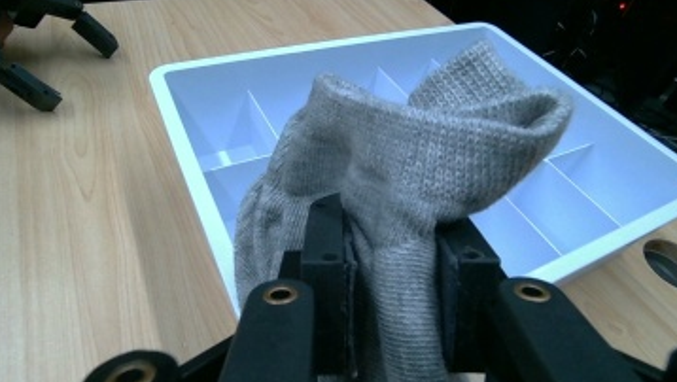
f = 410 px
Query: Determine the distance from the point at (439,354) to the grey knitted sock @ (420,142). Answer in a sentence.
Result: The grey knitted sock @ (420,142) lies at a distance from the point at (439,354) of about 4.0 centimetres.
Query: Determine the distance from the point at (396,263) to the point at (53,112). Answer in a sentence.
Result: The point at (53,112) lies at a distance from the point at (396,263) of about 38.7 centimetres.
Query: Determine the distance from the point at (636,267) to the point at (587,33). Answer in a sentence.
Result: The point at (587,33) lies at a distance from the point at (636,267) of about 142.8 centimetres.
